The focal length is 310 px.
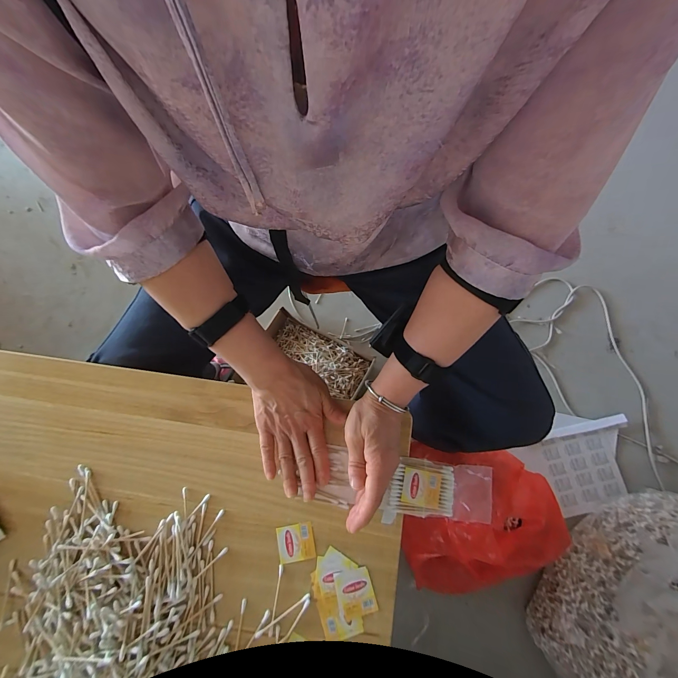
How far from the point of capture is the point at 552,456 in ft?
2.804

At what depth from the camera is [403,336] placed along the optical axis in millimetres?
346

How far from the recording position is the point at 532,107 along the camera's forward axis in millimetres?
179

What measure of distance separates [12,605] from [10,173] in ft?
4.292

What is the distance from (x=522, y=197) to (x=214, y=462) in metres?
0.428

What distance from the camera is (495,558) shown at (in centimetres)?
62.9

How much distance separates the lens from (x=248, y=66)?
161 millimetres

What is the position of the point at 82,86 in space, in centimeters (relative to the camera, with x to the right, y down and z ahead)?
(-15.6, -15.4, 18.8)

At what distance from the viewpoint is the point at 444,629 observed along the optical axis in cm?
77.8

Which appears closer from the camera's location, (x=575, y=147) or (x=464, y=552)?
(x=575, y=147)

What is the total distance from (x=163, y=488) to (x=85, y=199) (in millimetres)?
334

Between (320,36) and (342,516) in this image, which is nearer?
(320,36)

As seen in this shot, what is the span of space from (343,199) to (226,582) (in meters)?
0.439

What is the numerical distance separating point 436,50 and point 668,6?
0.321ft

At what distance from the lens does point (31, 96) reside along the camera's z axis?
0.589 feet

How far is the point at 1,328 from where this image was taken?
3.040 feet

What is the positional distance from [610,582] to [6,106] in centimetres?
116.4

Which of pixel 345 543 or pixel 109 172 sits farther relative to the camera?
pixel 345 543

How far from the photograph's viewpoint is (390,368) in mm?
349

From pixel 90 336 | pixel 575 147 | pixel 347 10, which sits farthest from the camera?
pixel 90 336

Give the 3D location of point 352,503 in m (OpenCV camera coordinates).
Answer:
(0.017, 0.201, 0.375)

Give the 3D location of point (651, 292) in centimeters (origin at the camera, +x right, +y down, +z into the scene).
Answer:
(102.6, -15.3, 101.0)

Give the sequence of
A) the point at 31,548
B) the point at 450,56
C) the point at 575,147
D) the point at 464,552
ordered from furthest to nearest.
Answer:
the point at 464,552
the point at 31,548
the point at 575,147
the point at 450,56
